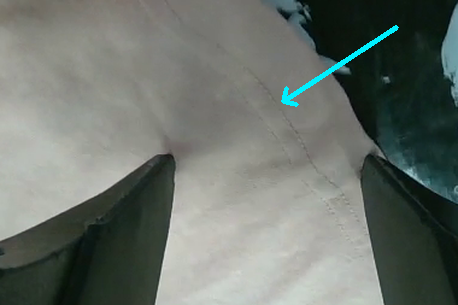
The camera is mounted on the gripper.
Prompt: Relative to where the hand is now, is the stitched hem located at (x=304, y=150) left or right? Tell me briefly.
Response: The answer is right.

